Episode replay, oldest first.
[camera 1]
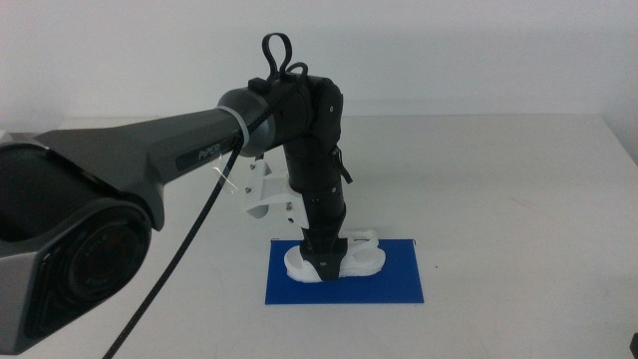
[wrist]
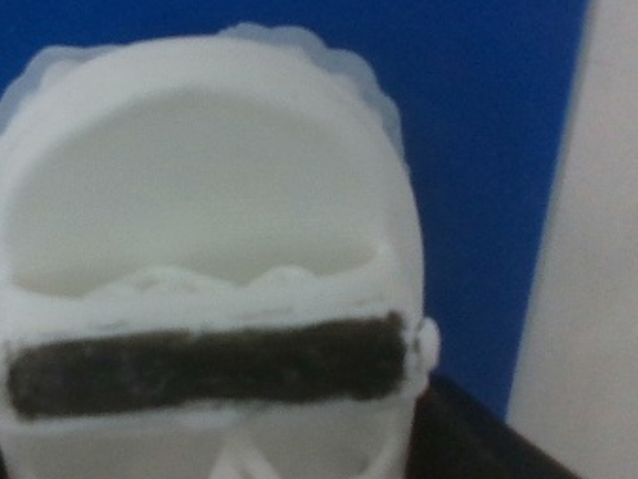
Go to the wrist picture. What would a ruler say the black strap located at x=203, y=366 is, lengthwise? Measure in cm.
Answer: Approximately 4.3 cm
